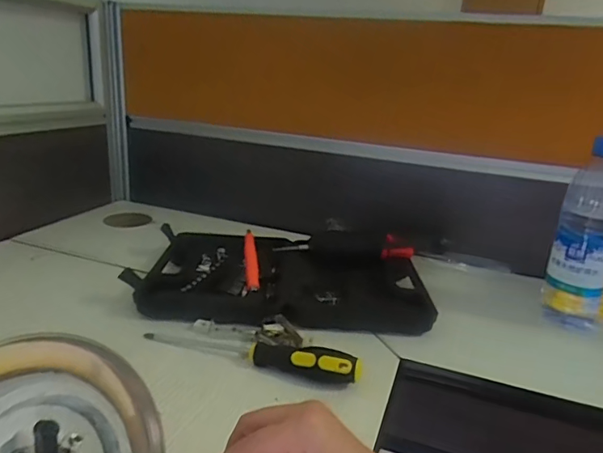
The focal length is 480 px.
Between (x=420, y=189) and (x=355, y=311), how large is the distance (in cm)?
24.2

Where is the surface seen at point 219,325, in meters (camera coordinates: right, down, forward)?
(-0.088, 0.106, 0.514)

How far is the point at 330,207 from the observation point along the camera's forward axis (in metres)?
0.810

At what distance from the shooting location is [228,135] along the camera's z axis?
0.810m

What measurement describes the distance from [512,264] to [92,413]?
0.621m

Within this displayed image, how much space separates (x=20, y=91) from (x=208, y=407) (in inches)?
28.19

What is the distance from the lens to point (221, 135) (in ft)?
2.670

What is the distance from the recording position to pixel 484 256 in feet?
2.333

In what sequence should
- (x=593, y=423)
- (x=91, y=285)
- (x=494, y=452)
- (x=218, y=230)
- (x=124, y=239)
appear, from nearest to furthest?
1. (x=593, y=423)
2. (x=494, y=452)
3. (x=91, y=285)
4. (x=124, y=239)
5. (x=218, y=230)

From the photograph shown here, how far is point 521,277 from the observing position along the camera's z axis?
0.700 meters

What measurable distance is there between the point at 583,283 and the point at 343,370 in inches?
12.15

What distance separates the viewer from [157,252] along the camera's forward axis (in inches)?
27.67

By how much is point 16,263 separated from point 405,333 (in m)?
0.521

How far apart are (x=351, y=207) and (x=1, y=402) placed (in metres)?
0.622

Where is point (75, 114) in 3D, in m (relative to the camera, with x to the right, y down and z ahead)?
(-0.397, -0.197, 0.843)

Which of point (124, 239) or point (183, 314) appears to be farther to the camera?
point (124, 239)

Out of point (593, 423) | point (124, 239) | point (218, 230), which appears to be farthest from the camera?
point (218, 230)

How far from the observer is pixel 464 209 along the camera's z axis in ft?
2.270

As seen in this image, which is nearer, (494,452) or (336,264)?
(494,452)

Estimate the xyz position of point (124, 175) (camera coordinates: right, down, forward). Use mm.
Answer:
(-348, -101, 942)

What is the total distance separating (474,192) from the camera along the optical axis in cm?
68.9

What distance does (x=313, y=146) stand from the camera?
0.762m
